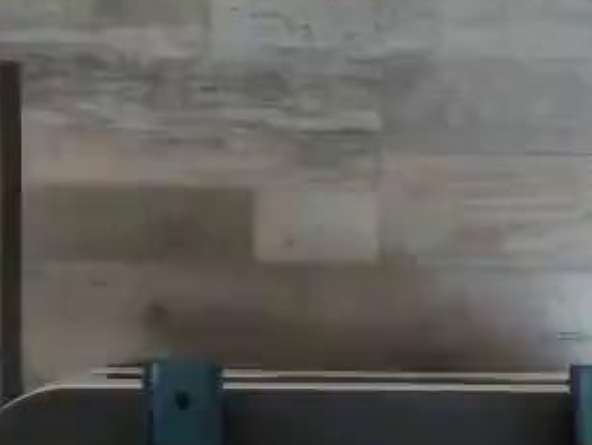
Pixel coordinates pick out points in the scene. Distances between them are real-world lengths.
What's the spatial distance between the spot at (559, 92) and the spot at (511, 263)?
149 mm.
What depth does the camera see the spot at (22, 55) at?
1002 mm.
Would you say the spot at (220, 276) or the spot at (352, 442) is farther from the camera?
The spot at (220, 276).
